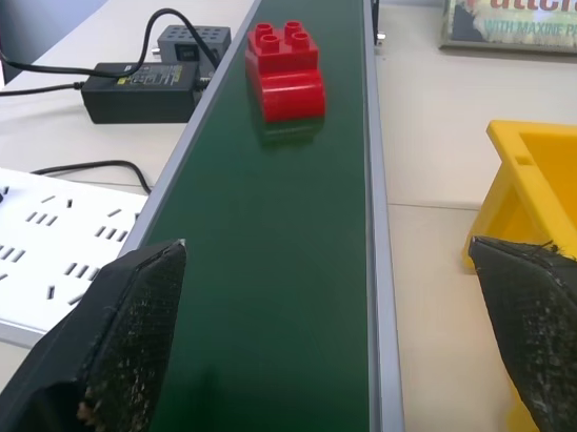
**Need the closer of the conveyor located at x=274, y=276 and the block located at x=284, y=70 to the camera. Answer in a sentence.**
In the depth comparison of the conveyor located at x=274, y=276 and the block located at x=284, y=70, the closer one is the conveyor.

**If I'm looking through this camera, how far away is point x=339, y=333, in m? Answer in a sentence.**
Looking through the camera, point x=339, y=333 is about 0.124 metres away.

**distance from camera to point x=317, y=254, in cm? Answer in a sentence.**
From the viewpoint of this photo, point x=317, y=254 is 14.6 centimetres away.

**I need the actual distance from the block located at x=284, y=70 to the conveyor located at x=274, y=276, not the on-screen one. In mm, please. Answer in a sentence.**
The conveyor located at x=274, y=276 lies at a distance from the block located at x=284, y=70 of about 116 millimetres.

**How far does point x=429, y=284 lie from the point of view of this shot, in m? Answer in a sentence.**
From the viewpoint of this photo, point x=429, y=284 is 0.218 metres away.

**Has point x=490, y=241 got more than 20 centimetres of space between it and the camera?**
Nope

